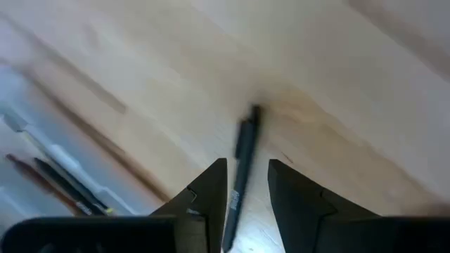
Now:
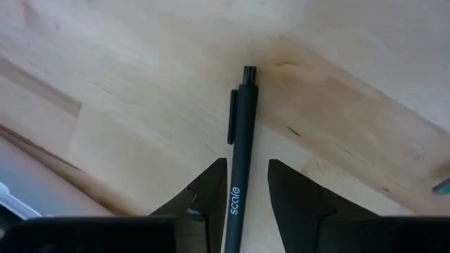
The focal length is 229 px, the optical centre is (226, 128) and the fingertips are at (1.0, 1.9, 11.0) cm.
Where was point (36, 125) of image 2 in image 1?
[94, 115]
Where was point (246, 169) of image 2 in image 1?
[245, 180]
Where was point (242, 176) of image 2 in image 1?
[242, 184]
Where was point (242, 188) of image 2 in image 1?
[241, 192]
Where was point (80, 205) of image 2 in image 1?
[122, 178]
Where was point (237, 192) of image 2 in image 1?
[236, 195]
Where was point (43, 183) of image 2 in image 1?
[98, 159]
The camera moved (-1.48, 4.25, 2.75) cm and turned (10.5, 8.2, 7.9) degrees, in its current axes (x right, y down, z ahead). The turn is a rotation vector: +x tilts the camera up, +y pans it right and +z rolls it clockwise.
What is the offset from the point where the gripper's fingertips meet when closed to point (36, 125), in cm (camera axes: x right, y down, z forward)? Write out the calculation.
Same point in image 1: (94, 115)
Lens distortion: small
Corrected for the turn = (94, 115) rotated by (-10.5, -8.2, -7.9) degrees = (46, 181)
Shift in y = 181 - 125 = 56 px
Pixels from centre = 181 - 128 = 53 px
Depth = (focal length * move down - pixels from centre * move ahead) / shift = (229 * 4.25 - 53 * 2.75) / 56 = (973.25 - 145.75) / 56 = 827.5 / 56 = 14.8 cm
Right of the camera ~ -12.5 cm
Down from the camera ~ -0.2 cm
Offset = (right, down, depth) - fingertips = (-12.5, -0.2, 14.8) - (1.0, 1.9, 11.0) = (-13.5, -2.1, 3.8) cm
If I closed now, would that point be between the fingertips? no
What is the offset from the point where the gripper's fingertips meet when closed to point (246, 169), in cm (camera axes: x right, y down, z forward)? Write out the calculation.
Same point in image 1: (245, 180)
Lens distortion: small
Corrected for the turn = (245, 180) rotated by (-10.5, -8.2, -7.9) degrees = (223, 225)
Shift in y = 225 - 169 = 56 px
Pixels from centre = 225 - 128 = 97 px
Depth = (focal length * move down - pixels from centre * move ahead) / shift = (229 * 4.25 - 97 * 2.75) / 56 = (973.25 - 266.75) / 56 = 706.5 / 56 = 12.6 cm
Right of the camera = (x - centre x) * depth / focal length = (246 - 226) * 12.6 / 229 = 1.1 cm
Down from the camera = (y - centre y) * depth / focal length = (169 - 128) * 12.6 / 229 = 2.3 cm
Offset = (right, down, depth) - fingertips = (1.1, 2.3, 12.6) - (1.0, 1.9, 11.0) = (0.1, 0.4, 1.6) cm
If I closed now, would that point be between the fingertips? maybe
